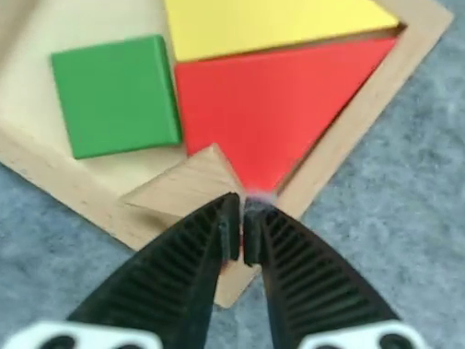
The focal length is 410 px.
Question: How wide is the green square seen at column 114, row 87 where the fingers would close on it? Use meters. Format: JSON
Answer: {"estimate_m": 0.036}

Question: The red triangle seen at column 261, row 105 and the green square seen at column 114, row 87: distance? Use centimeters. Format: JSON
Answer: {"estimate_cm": 4.6}

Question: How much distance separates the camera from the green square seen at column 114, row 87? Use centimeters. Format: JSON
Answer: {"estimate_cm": 13.0}

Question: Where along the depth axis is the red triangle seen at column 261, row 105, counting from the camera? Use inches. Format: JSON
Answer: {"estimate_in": 5.1}

